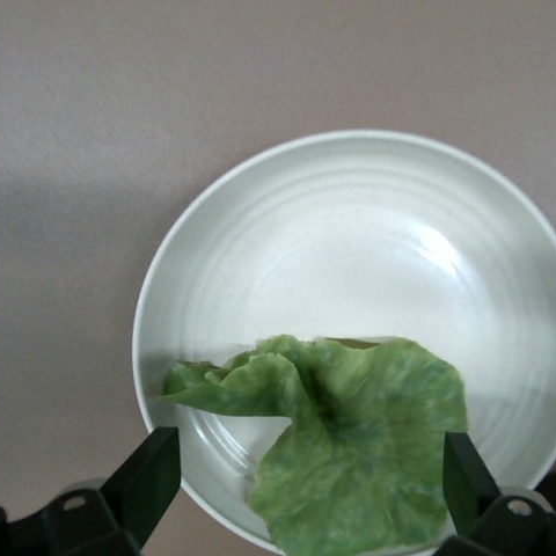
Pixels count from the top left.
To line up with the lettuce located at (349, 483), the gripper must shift right.
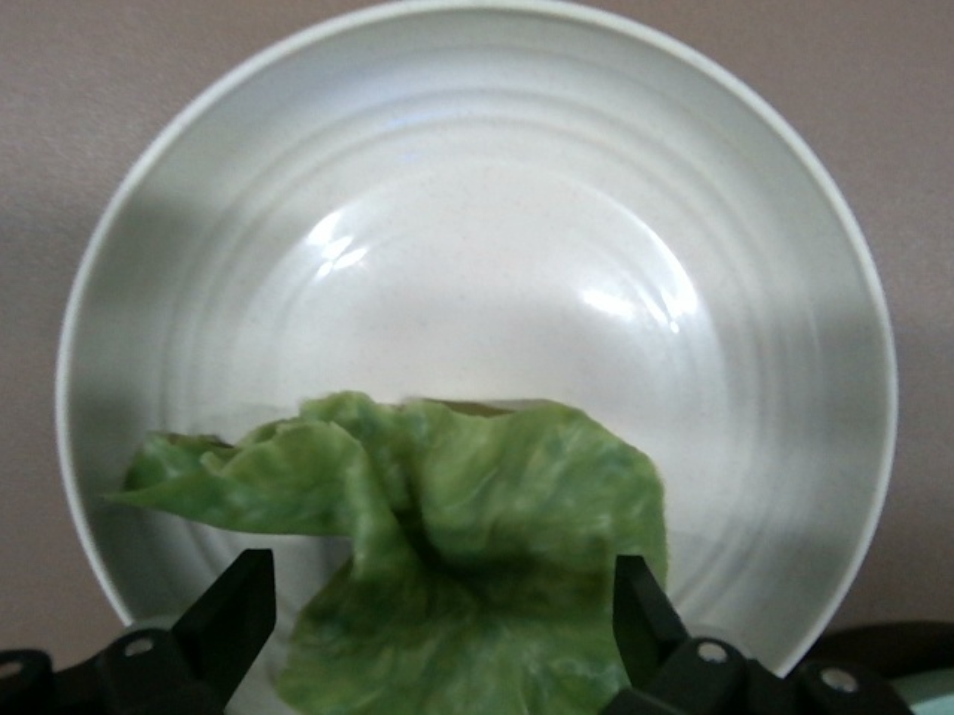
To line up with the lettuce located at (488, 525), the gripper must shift right.
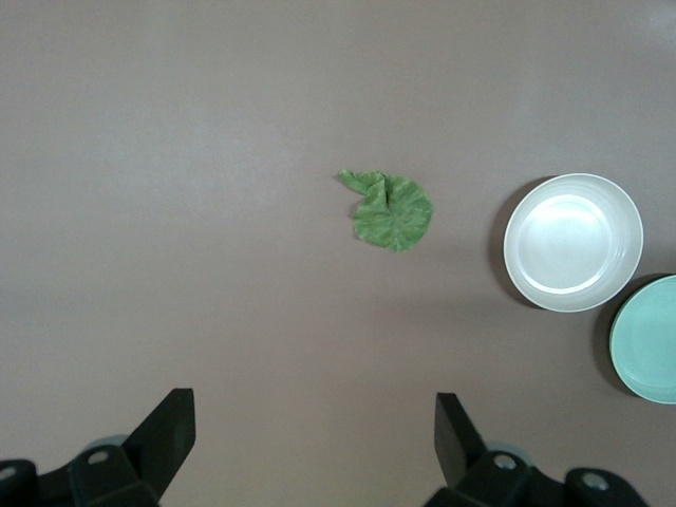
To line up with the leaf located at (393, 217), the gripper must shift right.
